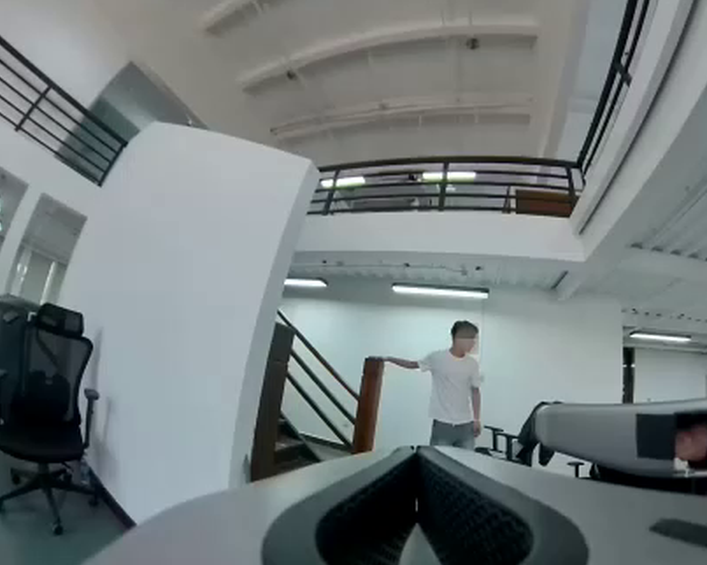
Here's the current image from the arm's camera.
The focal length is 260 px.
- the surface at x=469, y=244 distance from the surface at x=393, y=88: 4.3 meters
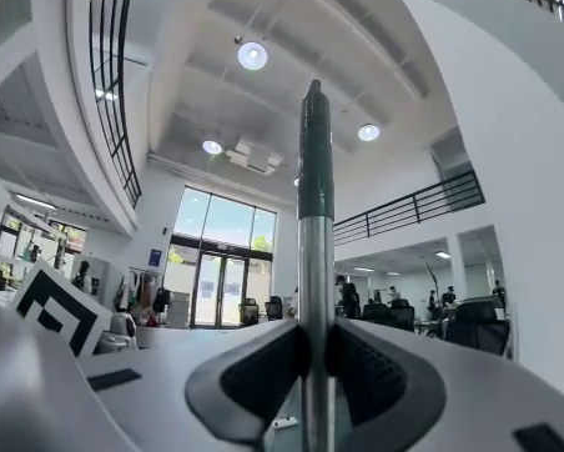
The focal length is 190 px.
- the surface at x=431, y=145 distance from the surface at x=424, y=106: 1.3 meters
